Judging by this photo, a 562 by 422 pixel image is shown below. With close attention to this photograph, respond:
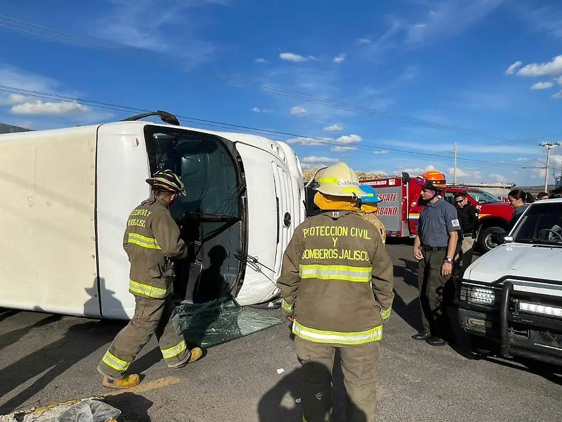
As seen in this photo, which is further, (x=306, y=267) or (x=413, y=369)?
(x=413, y=369)

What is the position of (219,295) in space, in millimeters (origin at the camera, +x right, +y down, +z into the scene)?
(-802, 1101, 5774)

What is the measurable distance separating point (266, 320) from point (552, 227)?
3.48 meters

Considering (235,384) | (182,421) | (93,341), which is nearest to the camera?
(182,421)

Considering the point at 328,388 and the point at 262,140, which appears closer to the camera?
the point at 328,388

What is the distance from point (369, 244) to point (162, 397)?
7.42ft

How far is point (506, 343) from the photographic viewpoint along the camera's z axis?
3661 millimetres

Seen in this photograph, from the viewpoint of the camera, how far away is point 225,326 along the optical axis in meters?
5.20

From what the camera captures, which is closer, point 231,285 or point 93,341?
point 93,341

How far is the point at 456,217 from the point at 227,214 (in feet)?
9.23

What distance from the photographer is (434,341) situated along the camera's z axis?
4.78 meters

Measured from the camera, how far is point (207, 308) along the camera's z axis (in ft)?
17.5

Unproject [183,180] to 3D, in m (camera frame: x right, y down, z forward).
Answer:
(-1.27, -0.39, 5.79)

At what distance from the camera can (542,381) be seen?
12.5 ft

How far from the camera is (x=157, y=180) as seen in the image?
386cm

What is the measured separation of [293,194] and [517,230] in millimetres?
2878

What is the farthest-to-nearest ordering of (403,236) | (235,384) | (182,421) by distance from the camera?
(403,236)
(235,384)
(182,421)

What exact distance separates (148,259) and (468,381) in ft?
9.69

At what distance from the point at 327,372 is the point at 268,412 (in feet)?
3.41

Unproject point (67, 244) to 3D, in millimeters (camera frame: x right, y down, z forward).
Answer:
(-2268, 359, 4722)

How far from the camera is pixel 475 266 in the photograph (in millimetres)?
4259

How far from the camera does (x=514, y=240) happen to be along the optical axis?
497 centimetres

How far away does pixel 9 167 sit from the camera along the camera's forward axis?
4992 millimetres
